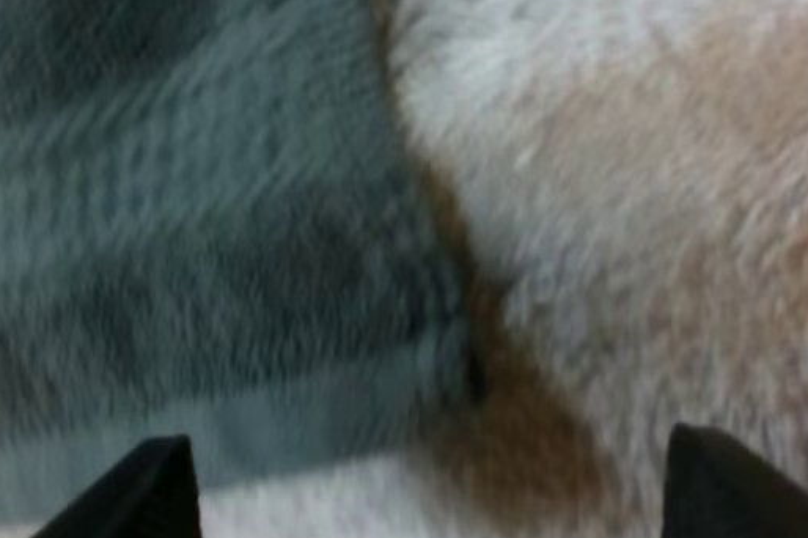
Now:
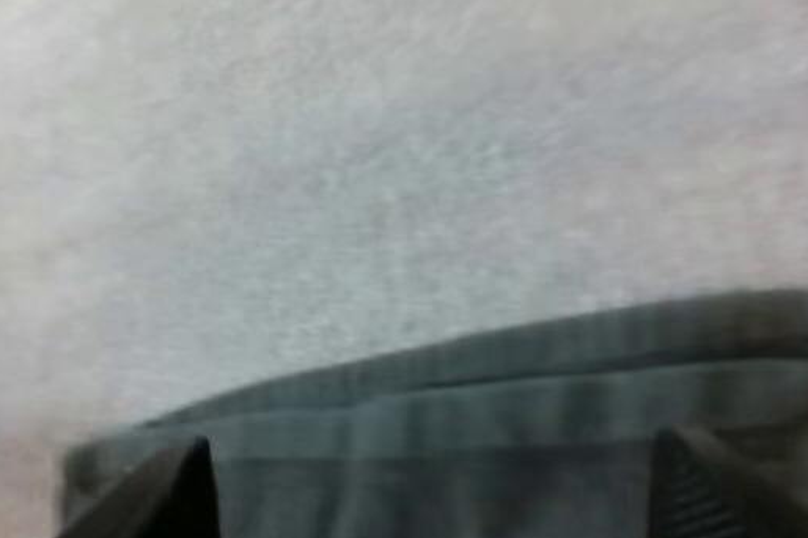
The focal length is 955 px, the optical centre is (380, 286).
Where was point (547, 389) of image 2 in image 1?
out of view
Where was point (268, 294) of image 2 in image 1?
out of view
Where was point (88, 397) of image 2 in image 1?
out of view
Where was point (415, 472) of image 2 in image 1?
out of view
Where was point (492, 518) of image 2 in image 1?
out of view
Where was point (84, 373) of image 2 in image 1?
out of view
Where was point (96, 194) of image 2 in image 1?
out of view
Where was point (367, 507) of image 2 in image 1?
out of view
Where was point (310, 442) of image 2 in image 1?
out of view
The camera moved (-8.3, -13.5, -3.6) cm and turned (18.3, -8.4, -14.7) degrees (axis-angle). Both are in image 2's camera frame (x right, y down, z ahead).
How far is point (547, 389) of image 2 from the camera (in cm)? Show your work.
In image 1: out of view, so can't triangulate
Depth by eye ≈ 26.3 cm
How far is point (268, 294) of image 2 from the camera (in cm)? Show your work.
In image 1: out of view, so can't triangulate
Depth by eye ≈ 32.3 cm
